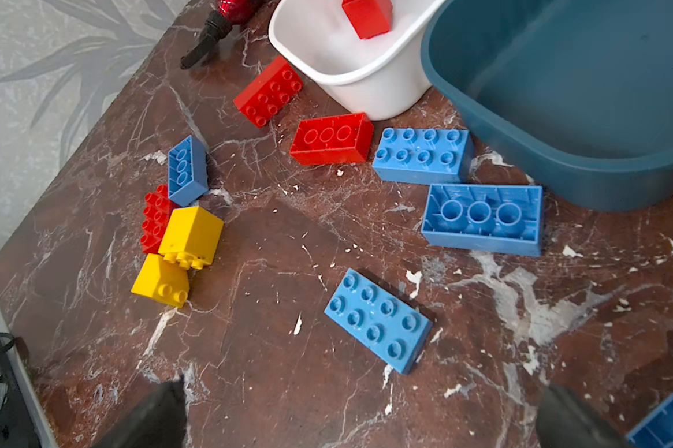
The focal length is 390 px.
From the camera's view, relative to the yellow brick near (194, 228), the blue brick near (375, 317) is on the right.
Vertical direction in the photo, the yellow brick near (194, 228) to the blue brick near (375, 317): down.
